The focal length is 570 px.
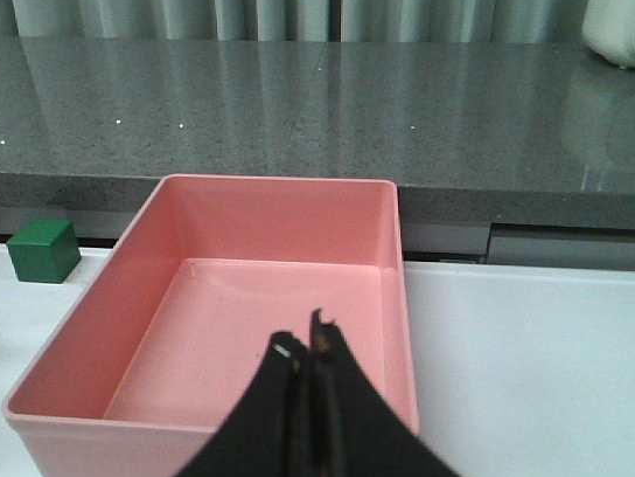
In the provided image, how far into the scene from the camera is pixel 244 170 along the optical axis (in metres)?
0.625

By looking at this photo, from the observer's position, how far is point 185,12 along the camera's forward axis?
1146 millimetres

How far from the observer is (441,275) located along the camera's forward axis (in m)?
0.617

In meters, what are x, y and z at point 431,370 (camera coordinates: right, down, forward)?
(0.097, 0.112, 0.502)

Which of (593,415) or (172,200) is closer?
(593,415)

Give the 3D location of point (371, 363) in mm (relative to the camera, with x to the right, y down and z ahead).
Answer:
(47, 107, 505)

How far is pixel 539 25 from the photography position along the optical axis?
1.096 m

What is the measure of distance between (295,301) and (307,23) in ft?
2.422

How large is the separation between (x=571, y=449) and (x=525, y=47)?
0.819m

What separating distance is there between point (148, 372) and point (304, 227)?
0.213 meters

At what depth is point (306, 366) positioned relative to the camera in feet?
0.321

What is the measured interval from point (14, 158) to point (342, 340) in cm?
64.9

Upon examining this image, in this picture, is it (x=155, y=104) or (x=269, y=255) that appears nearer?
(x=269, y=255)

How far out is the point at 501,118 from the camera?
756 mm

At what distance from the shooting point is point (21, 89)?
0.849 meters

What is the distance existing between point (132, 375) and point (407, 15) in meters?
0.888

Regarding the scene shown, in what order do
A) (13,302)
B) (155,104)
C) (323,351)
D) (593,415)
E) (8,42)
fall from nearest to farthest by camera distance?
(323,351)
(593,415)
(13,302)
(155,104)
(8,42)

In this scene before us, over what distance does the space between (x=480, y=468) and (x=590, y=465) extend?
3.07 inches

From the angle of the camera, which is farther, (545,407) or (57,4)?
(57,4)

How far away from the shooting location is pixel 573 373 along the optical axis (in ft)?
1.645

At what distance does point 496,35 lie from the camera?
3.759 feet

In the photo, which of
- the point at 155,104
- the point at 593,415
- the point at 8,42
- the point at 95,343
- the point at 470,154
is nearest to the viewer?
the point at 95,343

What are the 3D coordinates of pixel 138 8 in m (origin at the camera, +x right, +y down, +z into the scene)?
(-0.371, -0.475, 1.168)
